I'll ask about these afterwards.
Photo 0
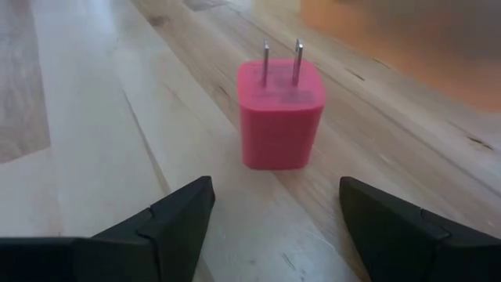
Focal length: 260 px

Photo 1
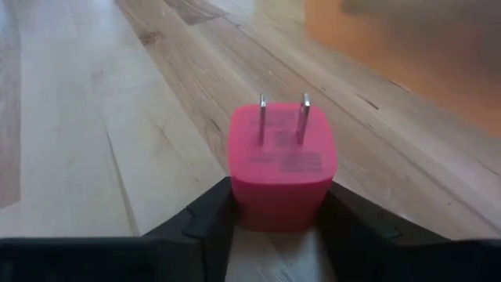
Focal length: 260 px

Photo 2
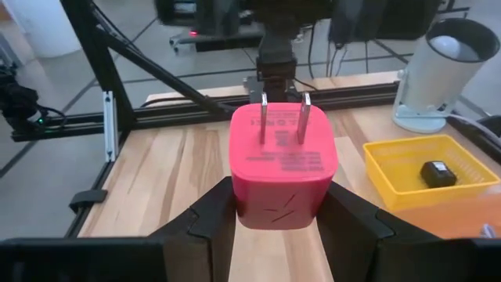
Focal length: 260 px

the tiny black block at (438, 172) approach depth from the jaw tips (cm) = 26.2
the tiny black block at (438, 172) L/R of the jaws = right
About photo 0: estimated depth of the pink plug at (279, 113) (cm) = 9.0
